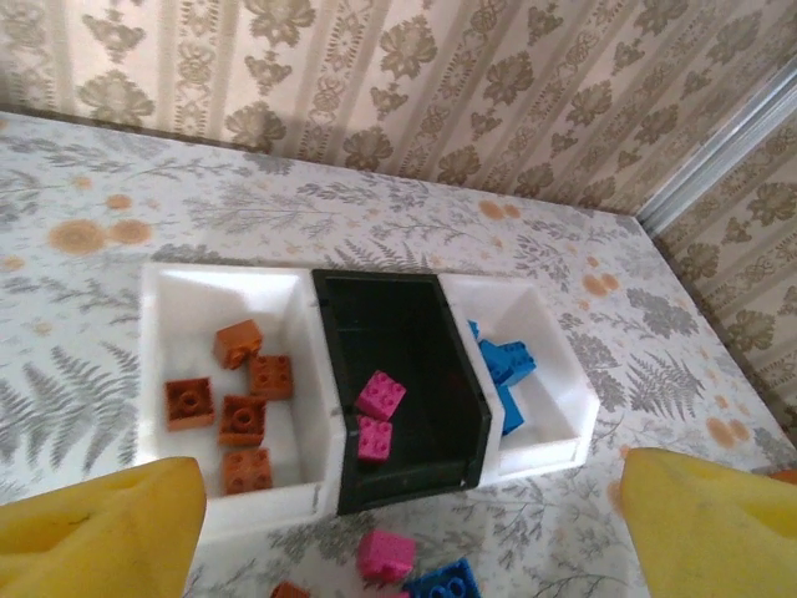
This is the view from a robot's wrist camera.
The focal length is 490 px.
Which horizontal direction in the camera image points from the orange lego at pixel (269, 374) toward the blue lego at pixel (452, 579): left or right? Right
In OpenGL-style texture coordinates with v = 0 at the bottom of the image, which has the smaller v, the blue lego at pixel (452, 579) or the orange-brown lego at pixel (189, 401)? The blue lego
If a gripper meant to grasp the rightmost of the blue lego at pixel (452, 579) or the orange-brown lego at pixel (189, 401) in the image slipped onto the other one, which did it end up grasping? The orange-brown lego
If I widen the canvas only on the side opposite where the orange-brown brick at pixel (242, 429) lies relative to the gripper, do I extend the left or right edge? Right
